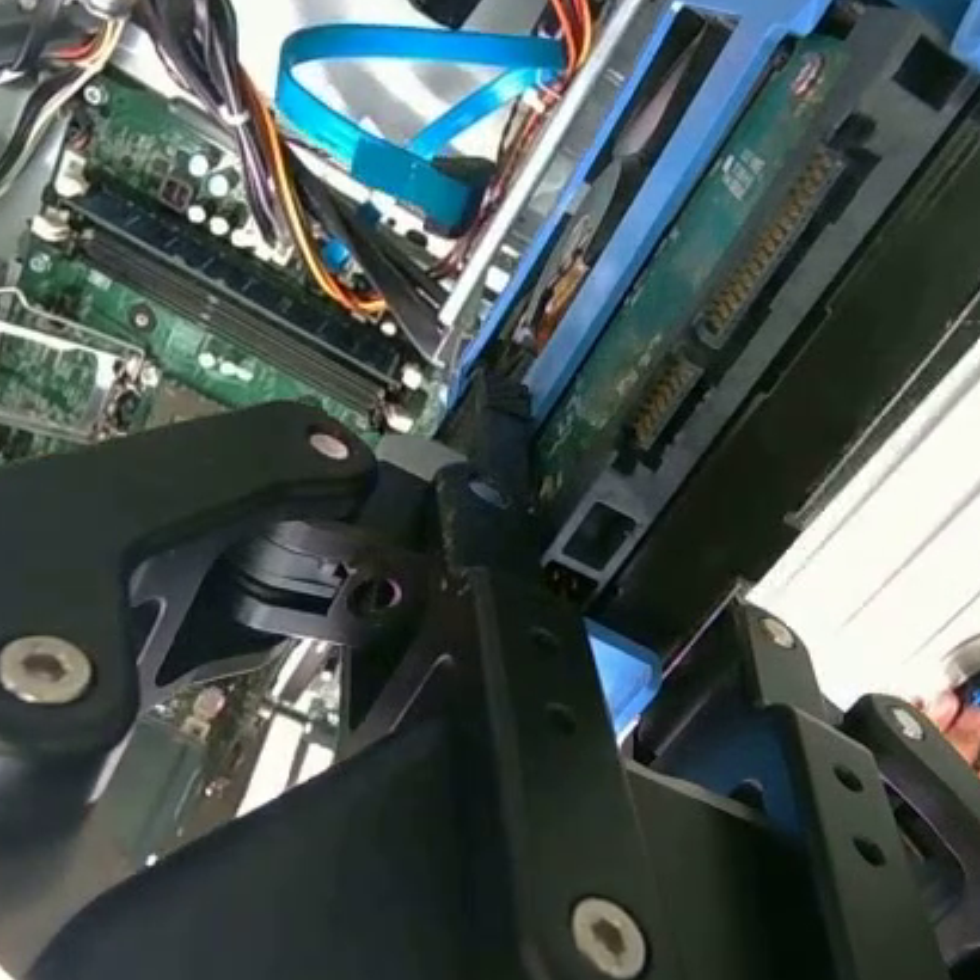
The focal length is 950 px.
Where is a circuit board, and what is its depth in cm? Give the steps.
Location: (696, 280)
Edges: (549, 504), (848, 56)
Size in pixels = √((848 - 549)² + (504 - 56)²) = 539 px
Real size ≈ 6.3 cm
Depth = focal length · real size / size in pixels = 950 · 6.3 / 539 = 11.1 cm
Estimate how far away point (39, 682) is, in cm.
6.5
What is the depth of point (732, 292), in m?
0.108
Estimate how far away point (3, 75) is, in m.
0.279
